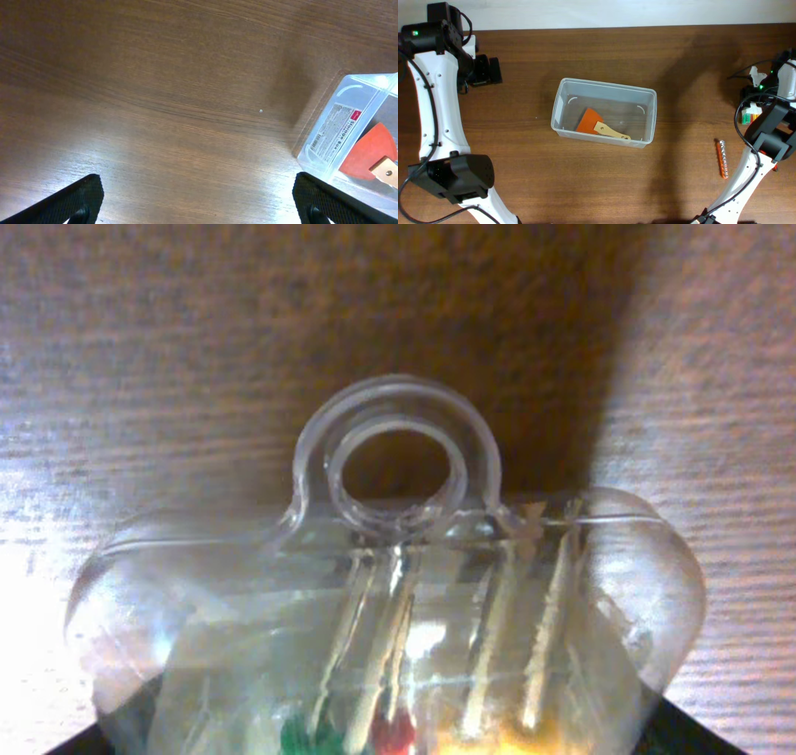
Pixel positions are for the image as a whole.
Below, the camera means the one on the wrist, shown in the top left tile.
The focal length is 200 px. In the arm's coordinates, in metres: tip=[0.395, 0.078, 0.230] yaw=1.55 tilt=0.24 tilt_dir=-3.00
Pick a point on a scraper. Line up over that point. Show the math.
Scraper: at (368, 149)
Where the gripper would land: (204, 101)
Gap right in the picture ≈ 0.267 m
Gap up in the picture ≈ -0.070 m
Picture right, in the arm's axes = (cos(yaw), sin(yaw)) = (cos(1.55), sin(1.55)) = (0.021, 1.000)
Picture up, in the arm's axes = (-sin(yaw), cos(yaw)) = (-1.000, 0.021)
Move = gap right · picture right + gap up · picture up = 0.267 · (0.021, 1.000) + (-0.070) · (-1.000, 0.021) = (0.076, 0.266) m
Goal = tip + move = (0.395, 0.078) + (0.076, 0.266) = (0.471, 0.344) m
Distance to move = √(0.076² + 0.266²) = 0.277 m
Lined up before moving (within 0.02 m)? 0.277 ≥ 0.02, so no
